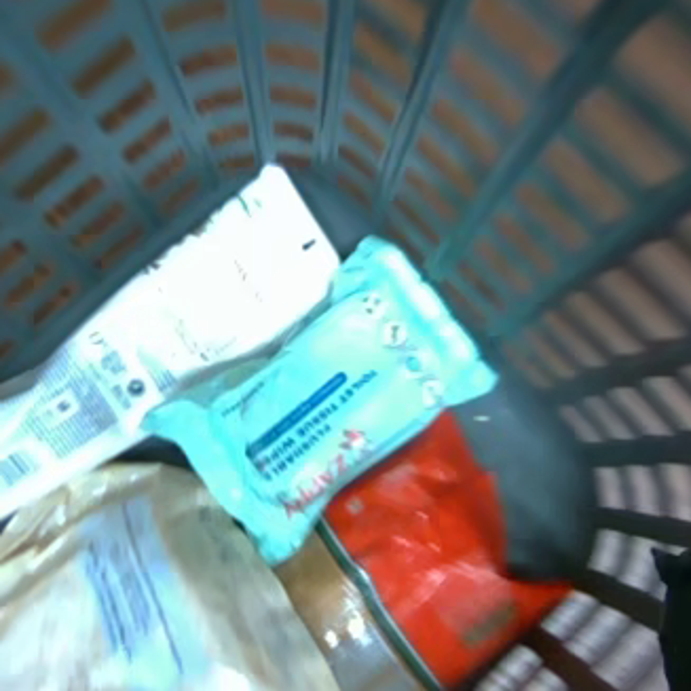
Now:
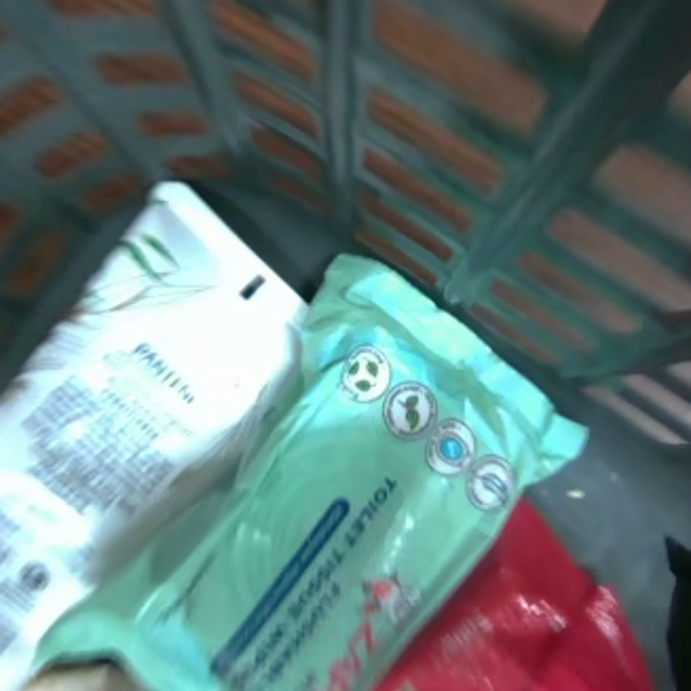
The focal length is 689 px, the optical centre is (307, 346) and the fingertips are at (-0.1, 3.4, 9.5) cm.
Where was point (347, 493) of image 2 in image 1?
[347, 370]
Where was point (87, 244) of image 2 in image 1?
[212, 192]
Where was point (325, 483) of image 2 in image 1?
[335, 361]
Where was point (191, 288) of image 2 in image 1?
[273, 234]
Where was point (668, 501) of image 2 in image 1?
[540, 436]
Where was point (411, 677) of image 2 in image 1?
[358, 494]
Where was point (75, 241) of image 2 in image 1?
[205, 188]
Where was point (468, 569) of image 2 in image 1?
[407, 438]
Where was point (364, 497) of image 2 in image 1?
[356, 376]
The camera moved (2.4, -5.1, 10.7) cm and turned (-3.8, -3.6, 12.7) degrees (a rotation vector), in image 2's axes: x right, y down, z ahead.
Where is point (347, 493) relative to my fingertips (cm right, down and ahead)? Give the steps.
In image 1: (347, 370)
Lens distortion: small
Corrected for the turn = (347, 370) rotated by (3.8, 3.6, -12.7) degrees = (390, 310)
Parallax in y = 310 - 493 = -183 px
Pixels from centre = 310 - 346 = -36 px
Depth = (focal length * move down - pixels from centre * move ahead) / parallax = (689 * (-5.1) - (-36) * 10.7) / (-183) = (-3513.9 - (-385.2)) / (-183) = -3128.7 / (-183) = 17.1 cm
Right of the camera = (x - centre x) * depth / focal length = (347 - 307) * 17.1 / 689 = 1.0 cm
Down from the camera = (y - centre y) * depth / focal length = (493 - 346) * 17.1 / 689 = 3.6 cm
Offset = (right, down, depth) - fingertips = (1.0, 3.6, 17.1) - (-0.1, 3.4, 9.5) = (1.1, 0.2, 7.6) cm
Is that point where the fingertips would close? no
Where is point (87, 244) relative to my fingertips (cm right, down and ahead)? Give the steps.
In image 1: (212, 192)
Lens distortion: small
Corrected for the turn = (212, 192) rotated by (3.8, 3.6, -12.7) degrees = (218, 165)
Parallax in x = 218 - 87 = 131 px
Pixels from centre = 218 - 307 = -89 px
Depth = (focal length * move right - pixels from centre * move ahead) / parallax = (689 * 2.4 - (-89) * 10.7) / 131 = (1653.6 - (-952.3)) / 131 = 2605.9 / 131 = 19.9 cm
Right of the camera = (x - centre x) * depth / focal length = (87 - 307) * 19.9 / 689 = -6.4 cm
Down from the camera = (y - centre y) * depth / focal length = (244 - 346) * 19.9 / 689 = -2.9 cm
Offset = (right, down, depth) - fingertips = (-6.4, -2.9, 19.9) - (-0.1, 3.4, 9.5) = (-6.3, -6.3, 10.4) cm
Is that point where the fingertips would close? no
